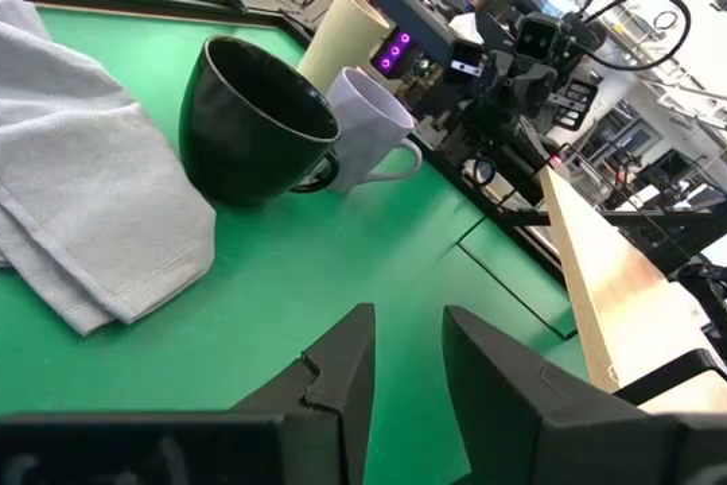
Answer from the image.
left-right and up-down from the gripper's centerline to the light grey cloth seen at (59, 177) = 181 millimeters left / 11 millimeters up
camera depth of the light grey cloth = 236 millimeters
